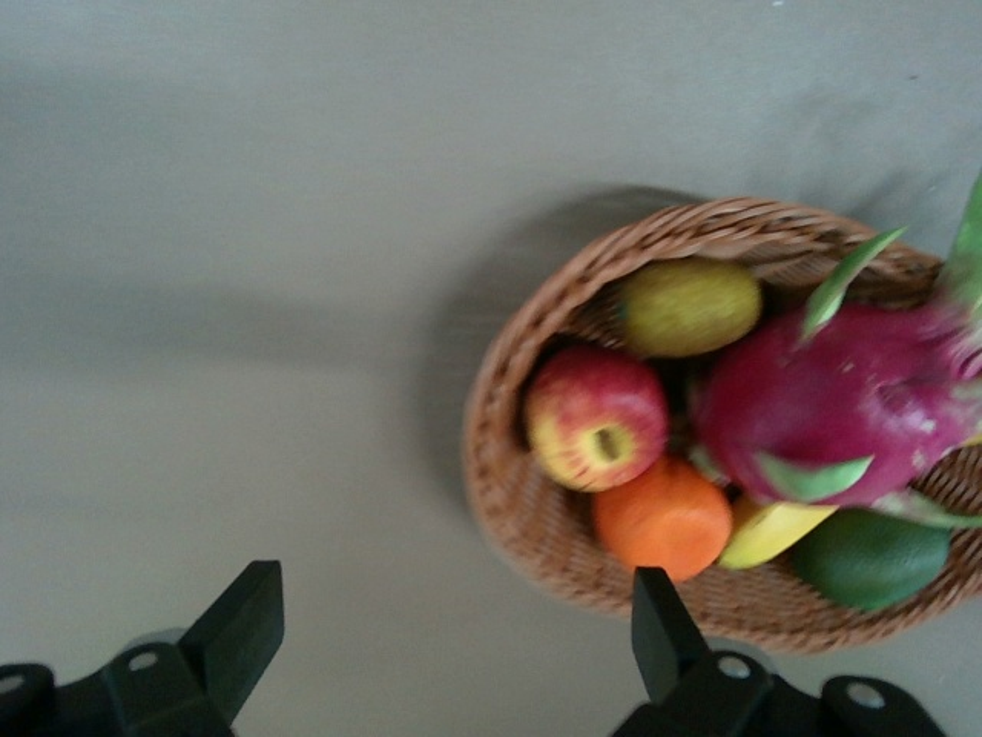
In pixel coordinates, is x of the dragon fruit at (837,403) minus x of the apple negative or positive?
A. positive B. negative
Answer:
A
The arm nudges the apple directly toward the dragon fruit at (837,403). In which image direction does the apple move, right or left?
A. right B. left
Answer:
A
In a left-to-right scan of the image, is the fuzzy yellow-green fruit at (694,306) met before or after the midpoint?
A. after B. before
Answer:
A
